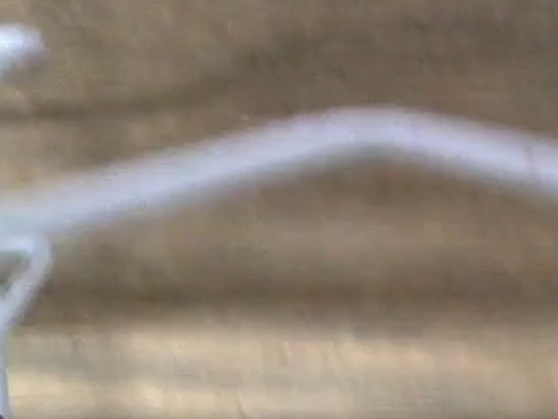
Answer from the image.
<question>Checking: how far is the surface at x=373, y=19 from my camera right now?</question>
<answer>4.8 inches</answer>
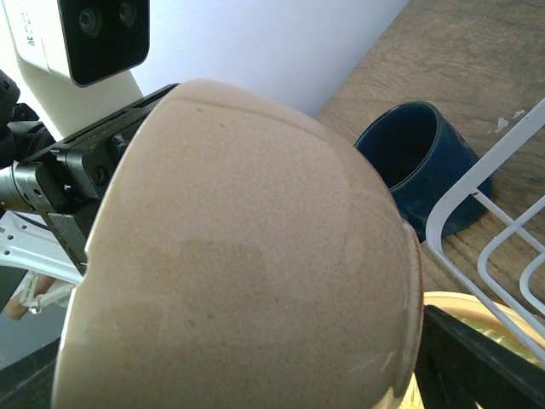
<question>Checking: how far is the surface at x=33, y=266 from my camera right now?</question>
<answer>15.7 inches</answer>
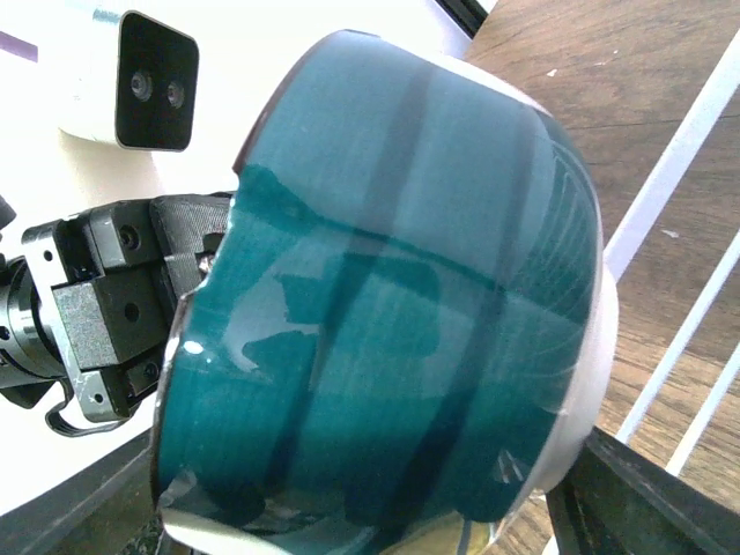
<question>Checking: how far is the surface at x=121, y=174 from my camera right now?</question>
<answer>6.6 inches</answer>
